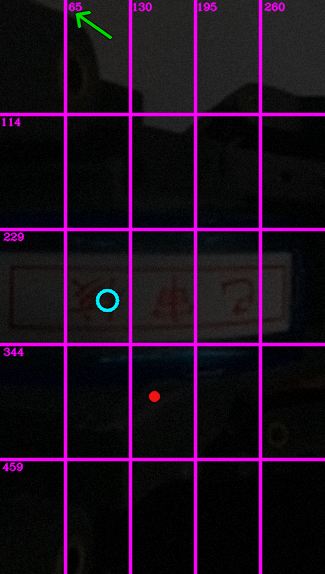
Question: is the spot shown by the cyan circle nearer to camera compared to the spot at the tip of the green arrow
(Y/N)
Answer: Y

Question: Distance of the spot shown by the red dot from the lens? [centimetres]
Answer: around 9.8cm

